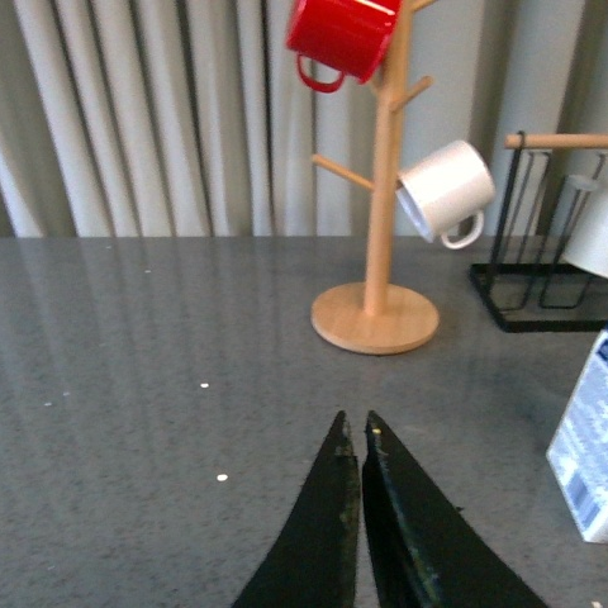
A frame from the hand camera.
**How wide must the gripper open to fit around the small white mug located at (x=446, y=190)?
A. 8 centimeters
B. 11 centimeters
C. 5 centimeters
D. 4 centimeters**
A

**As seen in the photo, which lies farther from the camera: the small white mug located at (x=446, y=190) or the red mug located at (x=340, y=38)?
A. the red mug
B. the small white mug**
B

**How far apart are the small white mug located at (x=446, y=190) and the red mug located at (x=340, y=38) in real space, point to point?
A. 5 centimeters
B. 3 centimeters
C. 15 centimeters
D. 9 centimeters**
C

